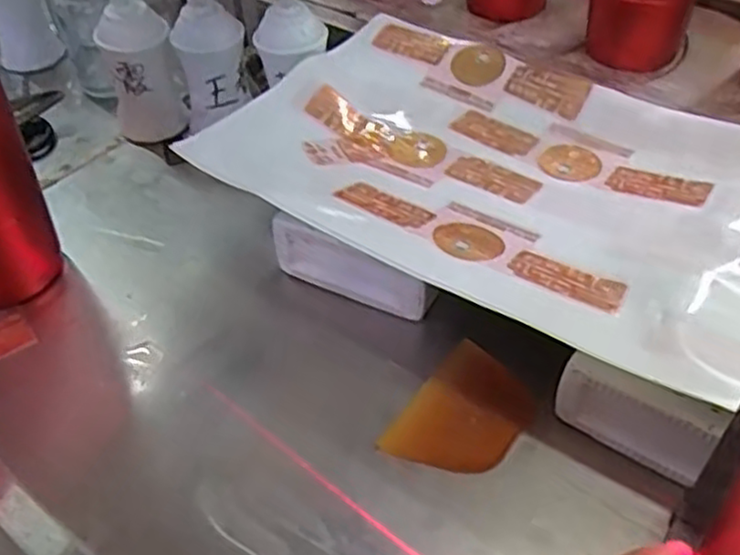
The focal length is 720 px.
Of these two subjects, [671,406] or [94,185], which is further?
[94,185]

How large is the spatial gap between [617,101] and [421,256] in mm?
206

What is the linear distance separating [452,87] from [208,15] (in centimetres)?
18.6

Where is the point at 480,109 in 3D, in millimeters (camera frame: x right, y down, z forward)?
(79, -119, 517)

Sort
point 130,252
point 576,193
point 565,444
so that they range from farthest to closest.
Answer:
point 130,252 → point 576,193 → point 565,444

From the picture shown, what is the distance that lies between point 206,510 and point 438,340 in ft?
0.54

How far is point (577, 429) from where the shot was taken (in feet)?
1.26

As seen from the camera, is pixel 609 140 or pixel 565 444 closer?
pixel 565 444

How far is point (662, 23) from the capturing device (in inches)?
22.17

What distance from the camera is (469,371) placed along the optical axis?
40.7cm

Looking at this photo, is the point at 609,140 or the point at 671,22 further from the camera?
the point at 671,22

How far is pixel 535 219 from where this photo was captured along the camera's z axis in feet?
1.42

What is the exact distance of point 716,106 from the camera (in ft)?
1.80

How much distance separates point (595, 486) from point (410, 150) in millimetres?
247

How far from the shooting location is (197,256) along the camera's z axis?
1.693 feet

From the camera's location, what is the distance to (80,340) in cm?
46.0

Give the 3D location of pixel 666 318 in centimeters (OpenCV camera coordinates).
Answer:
(14.8, 2.0, 36.2)

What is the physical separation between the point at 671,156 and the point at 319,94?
0.24 meters

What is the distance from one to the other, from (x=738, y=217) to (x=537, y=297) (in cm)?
13.3

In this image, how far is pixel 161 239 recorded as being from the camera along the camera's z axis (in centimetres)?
52.0

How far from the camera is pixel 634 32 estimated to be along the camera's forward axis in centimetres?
56.7

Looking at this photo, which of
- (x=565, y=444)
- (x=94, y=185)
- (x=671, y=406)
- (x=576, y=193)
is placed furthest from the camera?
(x=94, y=185)

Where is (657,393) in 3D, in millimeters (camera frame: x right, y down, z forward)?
(137, 56, 347)
